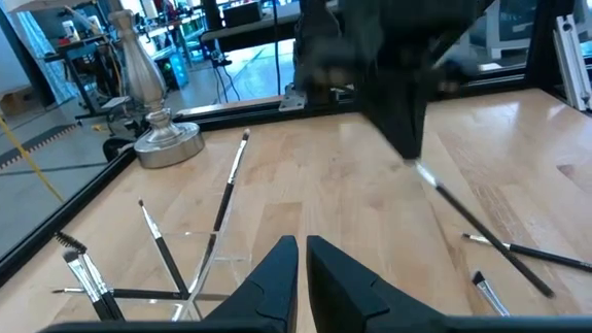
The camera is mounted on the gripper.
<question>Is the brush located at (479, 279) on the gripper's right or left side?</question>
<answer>right</answer>
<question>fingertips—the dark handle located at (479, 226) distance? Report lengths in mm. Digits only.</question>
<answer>300</answer>
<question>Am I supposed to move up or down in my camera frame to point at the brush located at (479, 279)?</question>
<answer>down</answer>
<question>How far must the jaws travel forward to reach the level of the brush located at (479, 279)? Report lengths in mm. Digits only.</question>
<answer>142</answer>
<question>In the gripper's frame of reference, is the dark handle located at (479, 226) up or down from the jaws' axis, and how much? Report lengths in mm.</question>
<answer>down by 91</answer>
